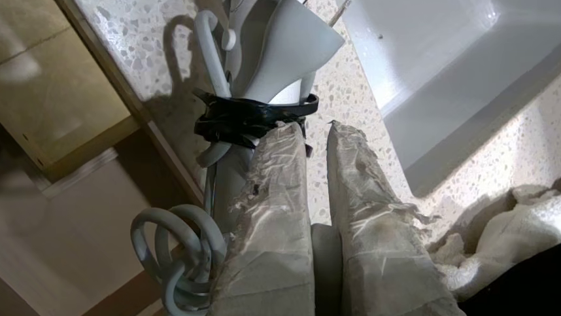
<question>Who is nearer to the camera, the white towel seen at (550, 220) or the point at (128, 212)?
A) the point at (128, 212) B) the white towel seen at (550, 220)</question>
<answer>B) the white towel seen at (550, 220)</answer>
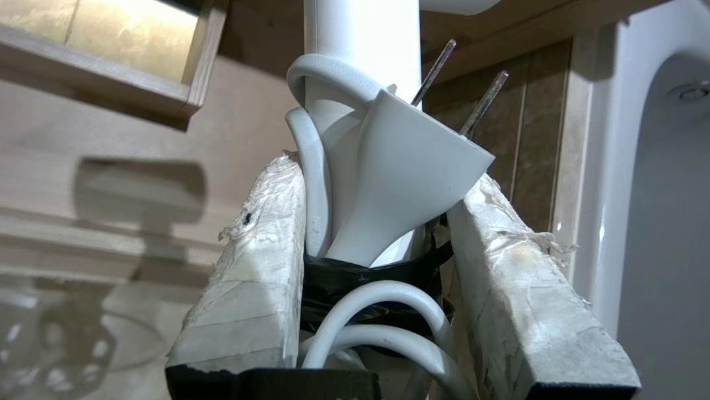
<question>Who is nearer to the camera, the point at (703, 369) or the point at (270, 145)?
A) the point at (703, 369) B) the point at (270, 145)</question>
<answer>B) the point at (270, 145)</answer>
